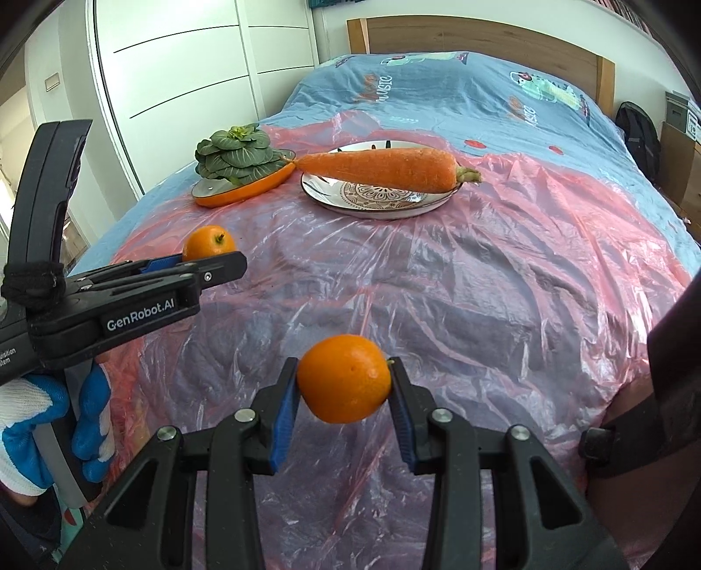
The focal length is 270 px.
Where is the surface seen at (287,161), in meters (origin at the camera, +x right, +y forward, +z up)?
(-0.082, 0.362, 0.197)

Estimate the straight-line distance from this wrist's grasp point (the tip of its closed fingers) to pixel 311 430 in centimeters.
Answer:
3.9

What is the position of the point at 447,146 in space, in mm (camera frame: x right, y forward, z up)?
(153, 327, 214)

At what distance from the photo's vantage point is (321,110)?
0.74 m

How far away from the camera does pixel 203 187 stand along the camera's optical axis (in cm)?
36.8

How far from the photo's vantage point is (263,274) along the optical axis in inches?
8.39

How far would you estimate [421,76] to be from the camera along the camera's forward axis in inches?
27.47

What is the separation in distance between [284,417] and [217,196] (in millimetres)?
322

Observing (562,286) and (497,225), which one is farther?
(497,225)

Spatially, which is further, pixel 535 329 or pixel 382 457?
pixel 535 329

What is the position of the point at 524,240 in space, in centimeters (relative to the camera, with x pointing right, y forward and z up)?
(15.5, 18.9, 4.5)

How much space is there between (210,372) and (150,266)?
86 millimetres

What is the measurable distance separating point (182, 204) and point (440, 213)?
364 millimetres

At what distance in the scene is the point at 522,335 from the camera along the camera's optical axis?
137 mm

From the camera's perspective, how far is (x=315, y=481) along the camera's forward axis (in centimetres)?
11.0

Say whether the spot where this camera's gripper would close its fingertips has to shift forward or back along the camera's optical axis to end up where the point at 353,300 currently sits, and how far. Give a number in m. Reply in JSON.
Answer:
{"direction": "forward", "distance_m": 0.052}

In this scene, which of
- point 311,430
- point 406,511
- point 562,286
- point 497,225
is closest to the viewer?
point 406,511

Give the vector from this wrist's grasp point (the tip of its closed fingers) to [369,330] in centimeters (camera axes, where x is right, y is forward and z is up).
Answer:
(1.6, 3.4, 1.4)

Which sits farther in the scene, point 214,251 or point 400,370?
point 214,251

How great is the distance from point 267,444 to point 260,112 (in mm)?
1425

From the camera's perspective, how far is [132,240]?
0.28 meters

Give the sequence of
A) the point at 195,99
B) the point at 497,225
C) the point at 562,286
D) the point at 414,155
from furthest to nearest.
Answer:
the point at 195,99, the point at 414,155, the point at 497,225, the point at 562,286

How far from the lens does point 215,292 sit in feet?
0.68

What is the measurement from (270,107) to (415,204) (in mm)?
1304

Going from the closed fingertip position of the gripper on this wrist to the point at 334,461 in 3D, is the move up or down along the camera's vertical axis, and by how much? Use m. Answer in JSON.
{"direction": "down", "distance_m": 0.047}

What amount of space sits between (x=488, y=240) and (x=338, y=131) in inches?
13.84

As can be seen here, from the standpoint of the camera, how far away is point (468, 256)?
0.19 meters
